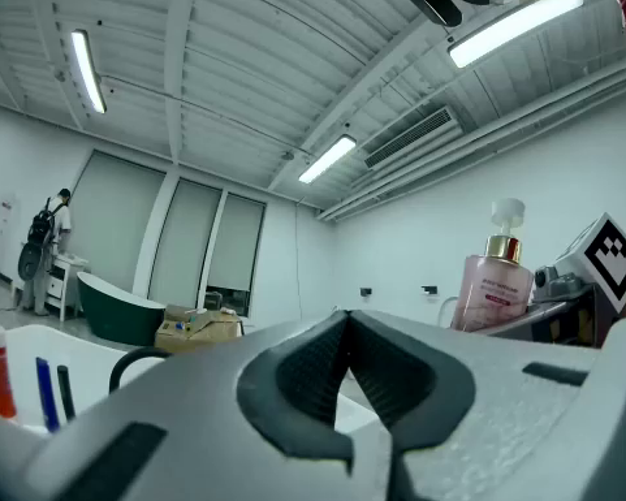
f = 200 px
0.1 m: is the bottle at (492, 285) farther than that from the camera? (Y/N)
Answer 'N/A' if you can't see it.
Y
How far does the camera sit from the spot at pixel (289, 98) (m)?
1.82
